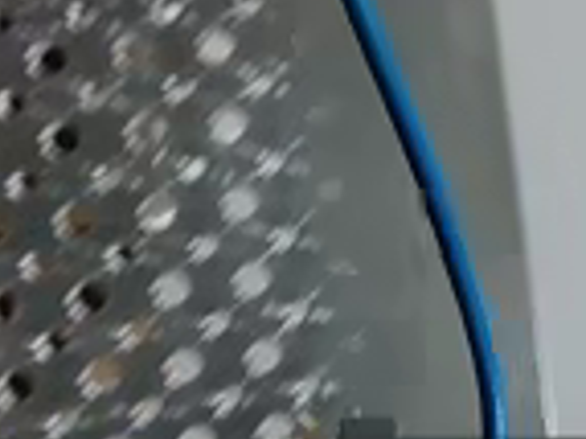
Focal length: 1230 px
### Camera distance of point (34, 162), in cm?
Somewhere near 32.1 cm.

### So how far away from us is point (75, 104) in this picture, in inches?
Maybe 12.7 in.

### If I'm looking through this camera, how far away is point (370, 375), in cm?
32.1 cm from the camera.

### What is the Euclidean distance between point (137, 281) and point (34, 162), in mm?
Somewhere around 37 mm.

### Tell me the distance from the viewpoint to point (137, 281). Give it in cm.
It's 32.0 cm away.

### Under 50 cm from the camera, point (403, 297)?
Yes

